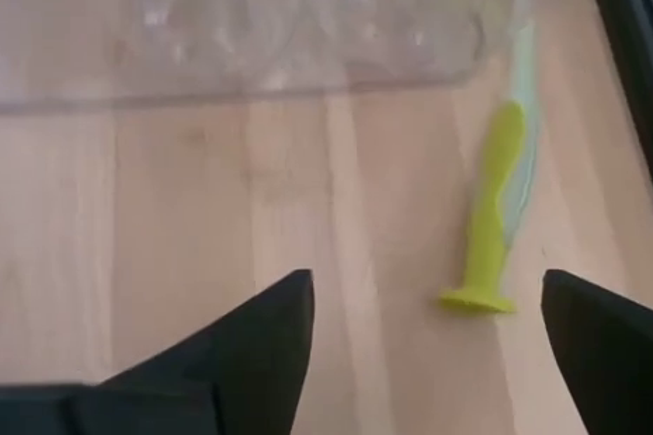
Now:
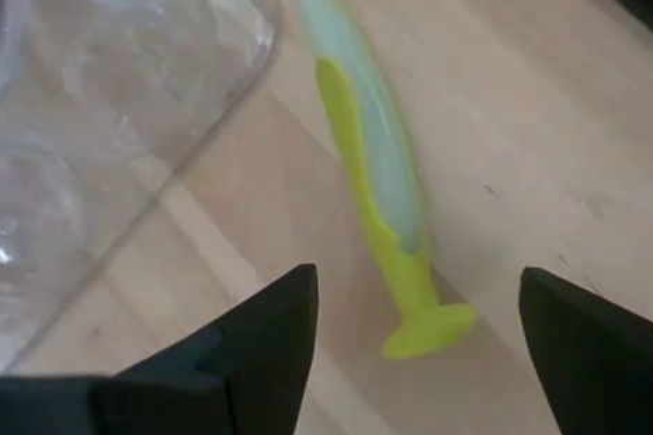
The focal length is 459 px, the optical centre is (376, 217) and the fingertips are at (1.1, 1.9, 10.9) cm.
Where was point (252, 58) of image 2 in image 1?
[452, 70]
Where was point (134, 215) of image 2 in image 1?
[298, 87]
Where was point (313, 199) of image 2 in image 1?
[433, 175]
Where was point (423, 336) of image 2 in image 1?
[472, 299]
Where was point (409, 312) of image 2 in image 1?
[478, 281]
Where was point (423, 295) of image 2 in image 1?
[496, 276]
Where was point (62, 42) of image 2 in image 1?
out of view
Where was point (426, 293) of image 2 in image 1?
[497, 277]
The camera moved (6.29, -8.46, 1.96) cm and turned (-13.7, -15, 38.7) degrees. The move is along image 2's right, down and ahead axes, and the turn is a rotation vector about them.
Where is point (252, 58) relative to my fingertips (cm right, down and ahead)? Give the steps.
Same point in image 1: (452, 70)
Lens distortion: small
Corrected for the turn = (452, 70) rotated by (13.7, 15, -38.7) degrees = (419, -130)
Disparity in y = -130 - 58 = -188 px
Pixels from centre = -130 - 217 = -347 px
Depth = (focal length · move down - pixels from centre · move ahead) / disparity = (459 · (-8.46) - (-347) · 1.96) / (-188) = (-3883.14 - (-680.12)) / (-188) = -3203.02 / (-188) = 17.0 cm
Right of the camera ≈ -4.7 cm
Down from the camera ≈ -6.0 cm
From the fingertips = (right, down, depth) - fingertips = (-4.7, -6.0, 17.0) - (1.1, 1.9, 10.9) = (-5.8, -7.9, 6.1) cm
Would the fingertips close on that exact spot? no
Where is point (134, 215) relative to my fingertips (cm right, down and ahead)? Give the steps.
Same point in image 1: (298, 87)
Lens distortion: small
Corrected for the turn = (298, 87) rotated by (13.7, 15, -38.7) degrees = (304, 17)
Disparity in y = 17 - 215 = -198 px
Pixels from centre = 17 - 217 = -200 px
Depth = (focal length · move down - pixels from centre · move ahead) / disparity = (459 · (-8.46) - (-200) · 1.96) / (-198) = (-3883.14 - (-392)) / (-198) = -3491.14 / (-198) = 17.6 cm
Right of the camera = (x - centre x) · depth / focal length = (134 - 376) · 17.6 / 459 = -9.3 cm
Down from the camera = (y - centre y) · depth / focal length = (215 - 217) · 17.6 / 459 = -0.1 cm
From the fingertips = (right, down, depth) - fingertips = (-9.3, -0.1, 17.6) - (1.1, 1.9, 10.9) = (-10.4, -2.0, 6.7) cm
Would the fingertips close on that exact spot? no
